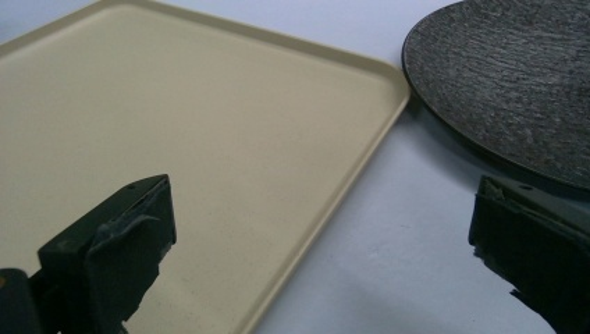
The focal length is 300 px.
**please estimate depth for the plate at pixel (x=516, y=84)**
That's 8.1 inches.

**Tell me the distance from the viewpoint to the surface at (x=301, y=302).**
About 5.4 inches from the camera.

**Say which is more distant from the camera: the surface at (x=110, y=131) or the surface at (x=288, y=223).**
The more distant is the surface at (x=110, y=131).

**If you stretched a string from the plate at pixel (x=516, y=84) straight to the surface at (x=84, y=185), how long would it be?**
I'd say 11.6 inches.

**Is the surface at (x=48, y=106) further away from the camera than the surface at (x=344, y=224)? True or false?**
True

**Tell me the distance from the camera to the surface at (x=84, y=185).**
Close to 7.6 inches.

